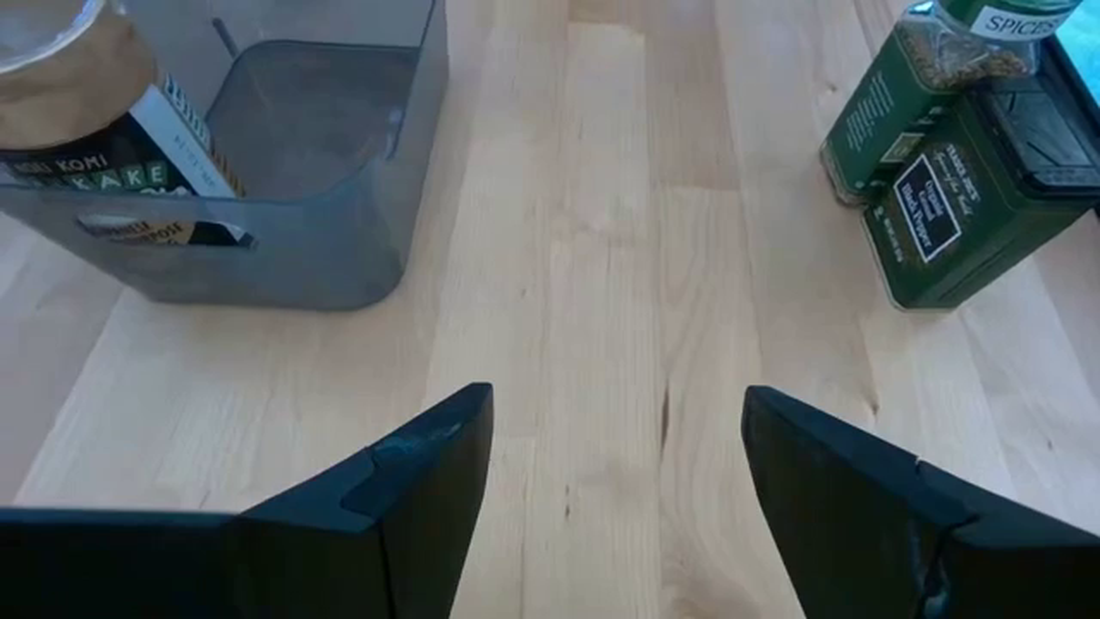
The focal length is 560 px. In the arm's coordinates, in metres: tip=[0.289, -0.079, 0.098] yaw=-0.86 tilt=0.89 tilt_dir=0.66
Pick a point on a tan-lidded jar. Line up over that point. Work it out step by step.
Tan-lidded jar: at (78, 86)
Spot straight below the gripper: (565, 524)
Gap right in the image ≈ -0.146 m
Gap up in the image ≈ 0.097 m
Image right, in the arm's axes = (cos(yaw), sin(yaw)) = (cos(-0.86), sin(-0.86)) = (0.652, -0.758)
Image up, in the arm's axes = (-sin(yaw), cos(yaw)) = (0.758, 0.652)
Move = gap right · image right + gap up · image up = -0.146 · (0.652, -0.758) + 0.097 · (0.758, 0.652) = (-0.022, 0.174) m
New position = tip + move = (0.289, -0.079) + (-0.022, 0.174) = (0.267, 0.095) m
Length of the move = √((-0.022)² + 0.174²) = 0.175 m
Lined up to begin with (within 0.02 m)? 0.175 ≥ 0.02, so no
